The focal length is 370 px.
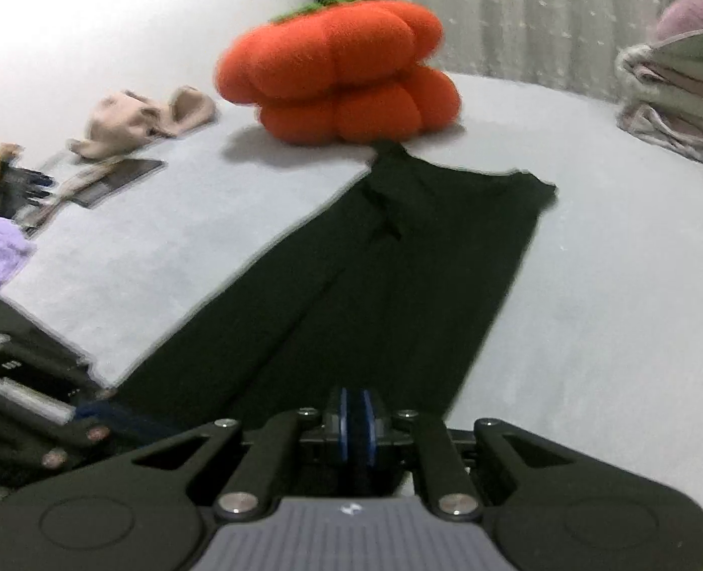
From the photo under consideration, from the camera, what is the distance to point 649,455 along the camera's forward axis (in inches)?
5.63

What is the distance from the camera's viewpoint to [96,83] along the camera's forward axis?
118.2 centimetres

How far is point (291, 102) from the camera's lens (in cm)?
53.4

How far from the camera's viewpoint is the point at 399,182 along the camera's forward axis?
0.392 m

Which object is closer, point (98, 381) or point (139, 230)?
point (98, 381)

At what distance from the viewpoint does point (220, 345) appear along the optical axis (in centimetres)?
23.6

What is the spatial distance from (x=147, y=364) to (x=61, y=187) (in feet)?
2.403

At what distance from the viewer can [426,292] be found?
26.2 centimetres

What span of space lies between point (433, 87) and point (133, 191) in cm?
51.9

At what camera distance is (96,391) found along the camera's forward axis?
14.2 cm

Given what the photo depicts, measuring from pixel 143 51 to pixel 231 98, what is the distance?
1.371 meters

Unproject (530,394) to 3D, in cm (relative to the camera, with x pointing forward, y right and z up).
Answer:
(19.2, 10.4, -6.2)

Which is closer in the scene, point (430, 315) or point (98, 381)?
point (98, 381)

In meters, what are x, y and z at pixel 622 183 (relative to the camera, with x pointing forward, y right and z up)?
(0.421, 0.392, 0.155)

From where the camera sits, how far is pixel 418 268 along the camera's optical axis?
284 mm

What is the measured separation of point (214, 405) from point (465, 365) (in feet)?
0.487

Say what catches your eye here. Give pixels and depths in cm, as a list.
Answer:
- beige crumpled garment (145, 117): 72.9 cm
- plush orange pumpkin-shaped cushion (341, 81): 48.6 cm
- curtain (522, 21): 163.1 cm

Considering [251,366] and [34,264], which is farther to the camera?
[34,264]
